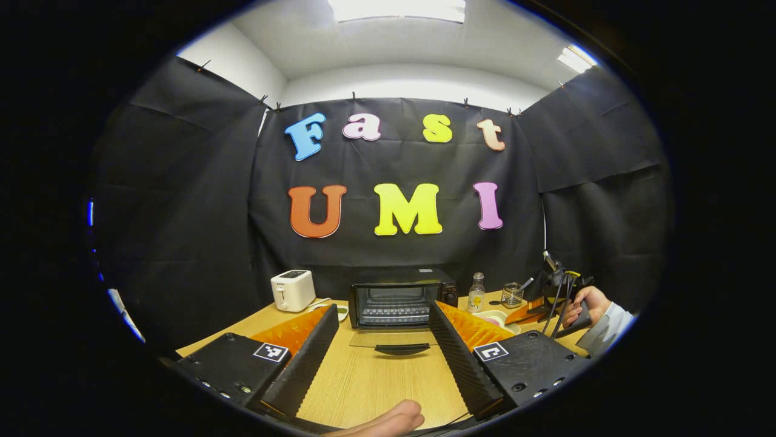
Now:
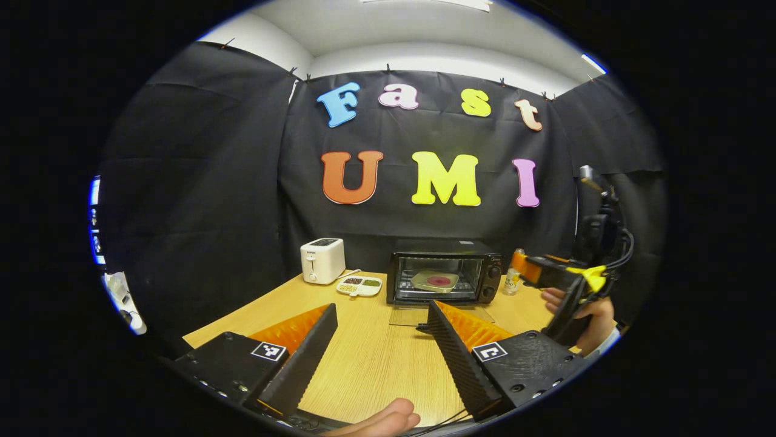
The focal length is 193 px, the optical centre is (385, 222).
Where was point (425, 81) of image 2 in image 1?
[389, 109]
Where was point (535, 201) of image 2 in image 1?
[497, 223]
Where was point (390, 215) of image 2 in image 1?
[355, 247]
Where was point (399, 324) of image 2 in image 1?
[363, 346]
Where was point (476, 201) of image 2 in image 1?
[438, 229]
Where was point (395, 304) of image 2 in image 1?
[359, 329]
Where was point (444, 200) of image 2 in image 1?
[406, 230]
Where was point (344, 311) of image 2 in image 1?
hidden
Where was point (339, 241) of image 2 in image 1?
[308, 273]
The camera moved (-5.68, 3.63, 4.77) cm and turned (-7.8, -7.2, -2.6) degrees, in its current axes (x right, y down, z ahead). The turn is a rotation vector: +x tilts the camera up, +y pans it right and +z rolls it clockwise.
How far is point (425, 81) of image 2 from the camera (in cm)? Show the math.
Same point in image 1: (389, 109)
Lens distortion: too large to triangulate
Estimated depth ≈ 80.8 cm
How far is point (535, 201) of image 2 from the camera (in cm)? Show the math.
Same point in image 1: (497, 223)
Lens distortion: too large to triangulate
Estimated depth ≈ 77.6 cm
